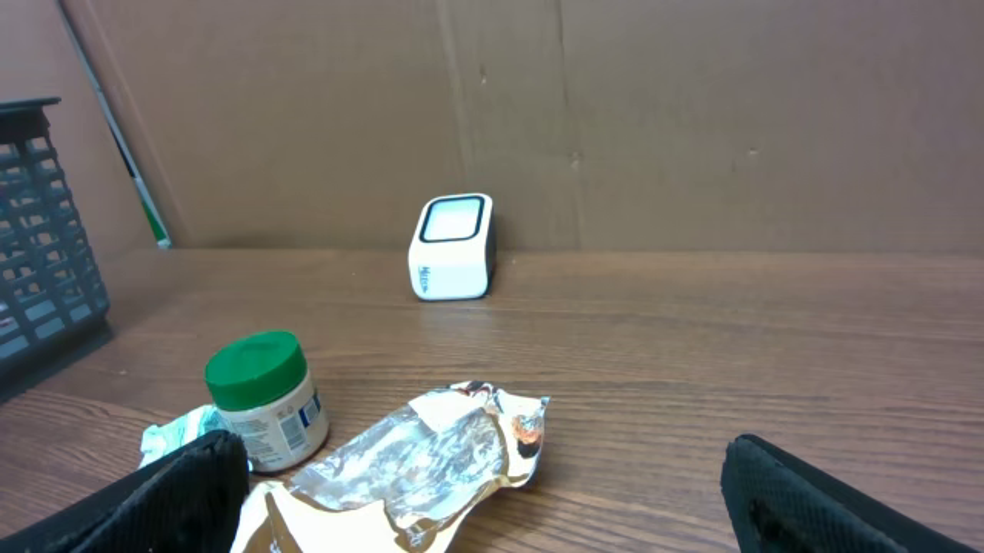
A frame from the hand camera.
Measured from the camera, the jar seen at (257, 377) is 12.9 in away.
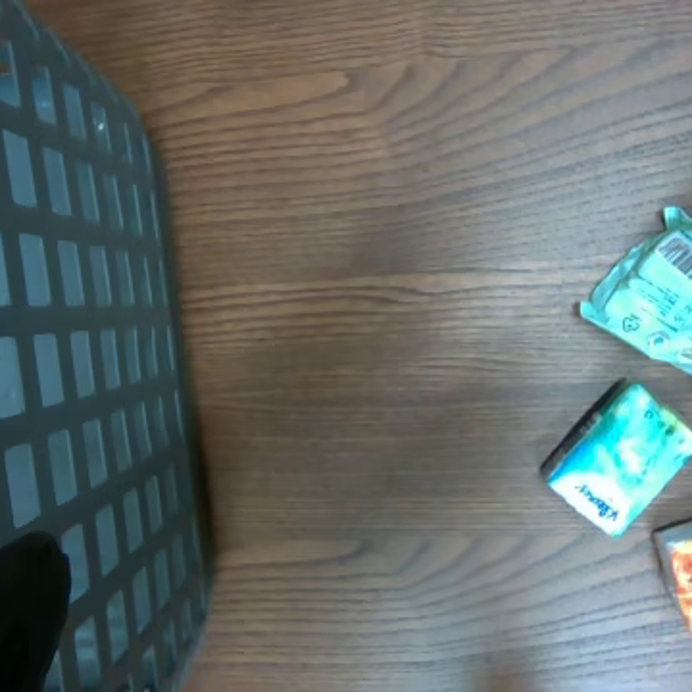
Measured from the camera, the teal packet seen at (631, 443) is 13.3 in away.
